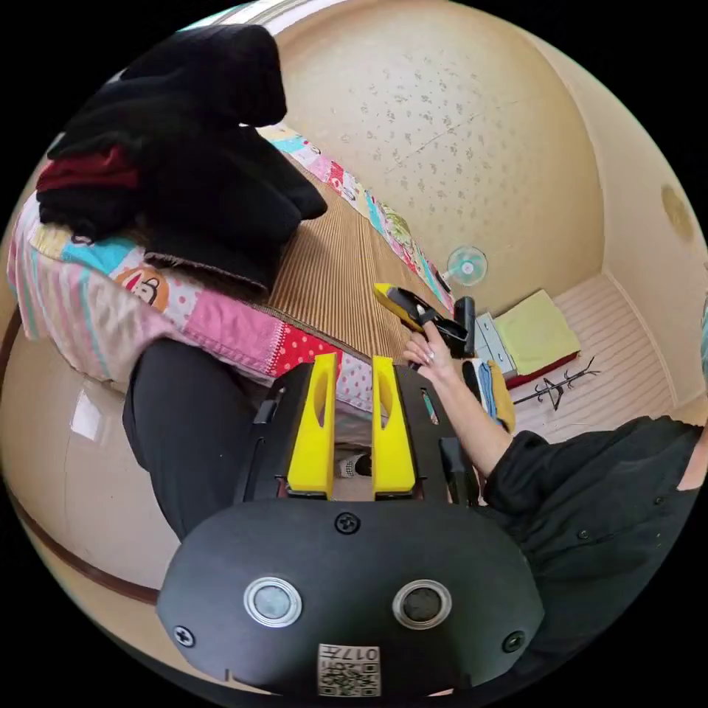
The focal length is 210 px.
Camera distance of the patchwork cover near x=228, y=324, in m? Leave out the unit.
Answer: 0.26
Camera distance of the woven mat near x=330, y=271, in m? Leave out the unit.
Answer: 0.51
Camera distance of the fan near x=467, y=265, in m? Leave out the unit.
Answer: 1.77
Camera distance of the yellow-green folded blanket near x=538, y=330, in m? Leave out the unit.
Answer: 2.19
Camera distance of pixel x=532, y=324, in m? Leave out the unit.
Answer: 2.27
Camera distance of pixel x=356, y=297, in m? Leave out the unit.
Answer: 0.54
Could you estimate how far pixel x=339, y=257 is from the camera, in m? Leave out the unit.
Answer: 0.57
If I drew a straight line from the woven mat near x=330, y=271 to the yellow-green folded blanket near x=538, y=330, how long would it be, in m? Leave out the unit.
Answer: 3.06
